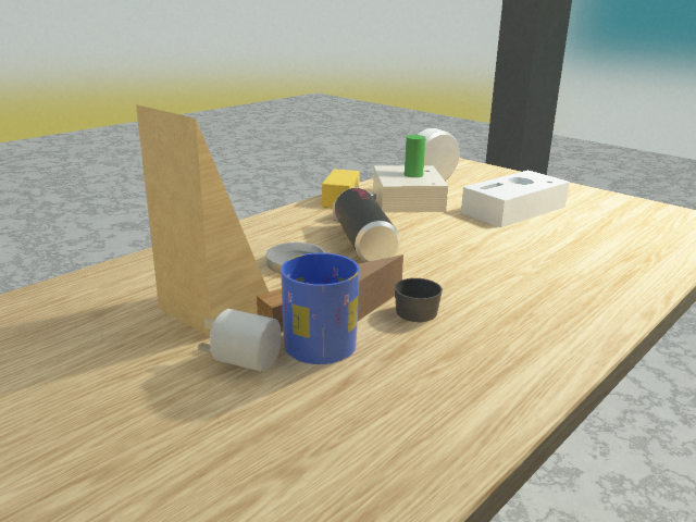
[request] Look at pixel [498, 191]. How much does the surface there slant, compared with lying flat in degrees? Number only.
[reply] 5
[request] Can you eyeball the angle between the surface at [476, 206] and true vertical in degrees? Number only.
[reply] 0
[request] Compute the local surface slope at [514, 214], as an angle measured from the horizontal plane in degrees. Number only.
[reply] 90
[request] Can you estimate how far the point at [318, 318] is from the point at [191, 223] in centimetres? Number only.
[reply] 14
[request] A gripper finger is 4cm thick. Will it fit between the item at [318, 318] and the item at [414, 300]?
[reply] yep
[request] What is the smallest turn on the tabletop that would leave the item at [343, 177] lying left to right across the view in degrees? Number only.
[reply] 79
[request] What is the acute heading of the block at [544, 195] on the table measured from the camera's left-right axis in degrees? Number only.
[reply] 38
